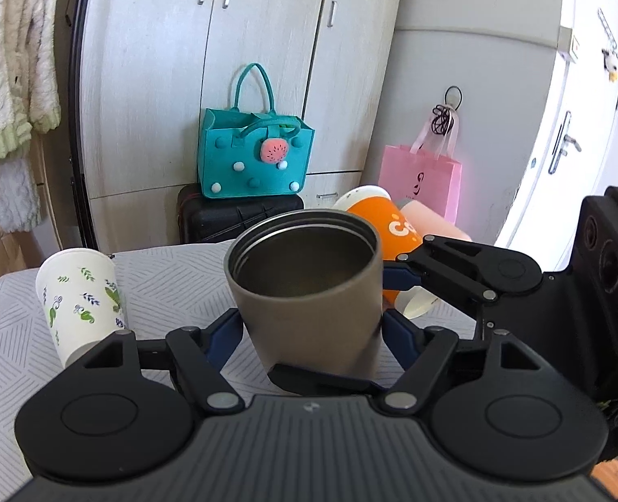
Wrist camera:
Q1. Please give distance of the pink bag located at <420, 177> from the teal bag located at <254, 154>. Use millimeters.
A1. Around 541 millimeters

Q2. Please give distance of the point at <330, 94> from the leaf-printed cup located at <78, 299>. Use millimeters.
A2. Around 1012 millimeters

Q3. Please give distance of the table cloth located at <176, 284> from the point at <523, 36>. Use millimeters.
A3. Around 1001 millimeters

